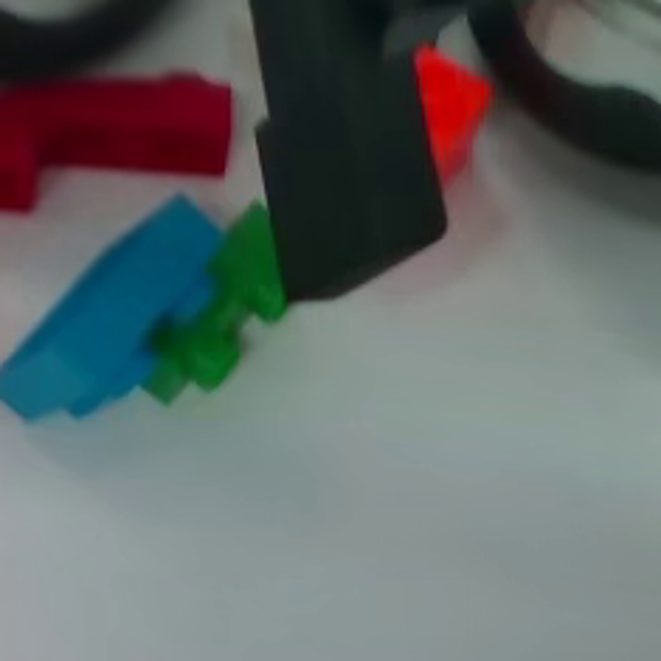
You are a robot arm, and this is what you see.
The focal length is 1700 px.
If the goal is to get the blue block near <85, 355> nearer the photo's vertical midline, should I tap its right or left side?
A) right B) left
B
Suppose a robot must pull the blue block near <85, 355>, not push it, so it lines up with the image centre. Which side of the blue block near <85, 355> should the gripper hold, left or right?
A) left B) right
B
